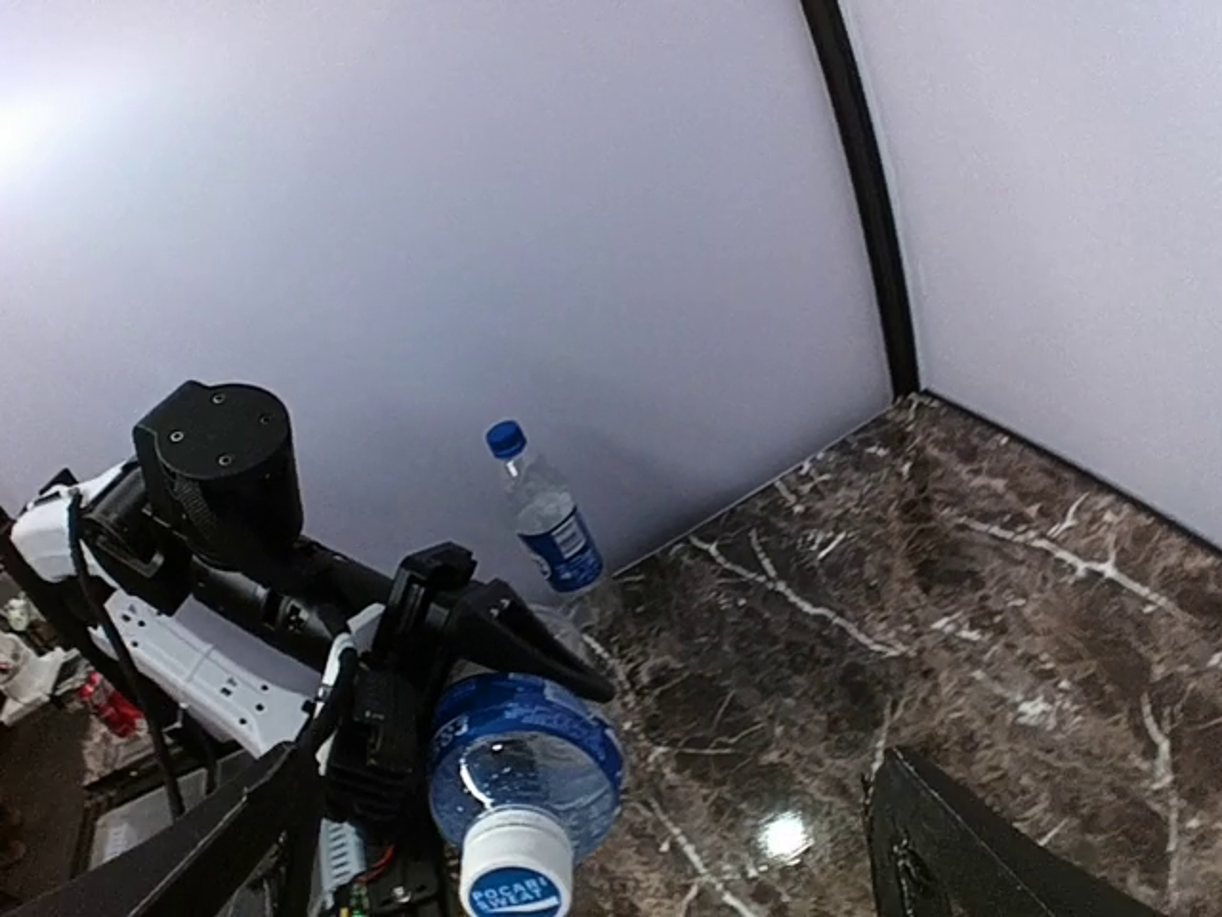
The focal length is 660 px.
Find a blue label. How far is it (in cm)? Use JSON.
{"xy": [569, 562], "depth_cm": 59.3}
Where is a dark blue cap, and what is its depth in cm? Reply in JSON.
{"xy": [506, 440], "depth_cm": 54.0}
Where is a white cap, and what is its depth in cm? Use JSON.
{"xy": [516, 849], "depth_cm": 15.0}
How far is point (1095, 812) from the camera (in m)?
0.308
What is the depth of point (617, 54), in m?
0.536
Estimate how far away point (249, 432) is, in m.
0.233
